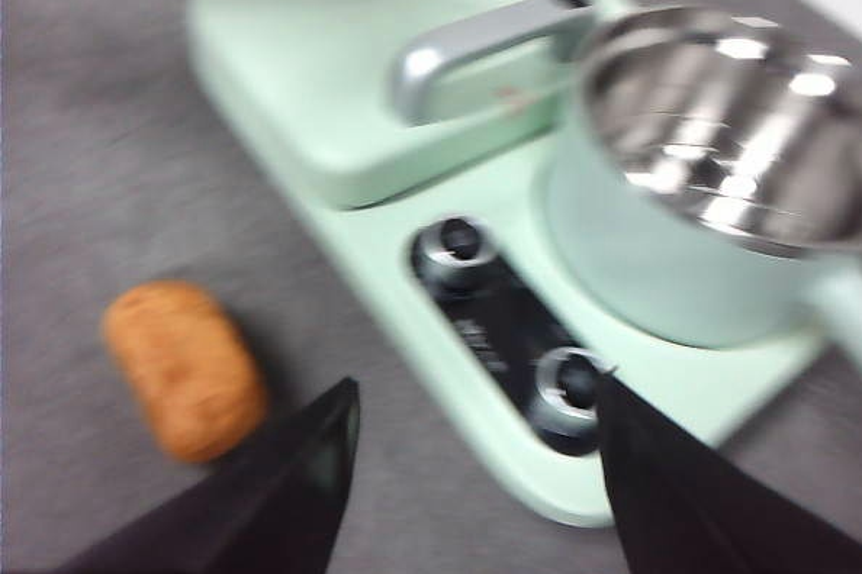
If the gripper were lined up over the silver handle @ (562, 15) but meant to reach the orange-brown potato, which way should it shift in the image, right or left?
left
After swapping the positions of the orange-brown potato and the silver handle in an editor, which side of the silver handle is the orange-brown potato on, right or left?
right
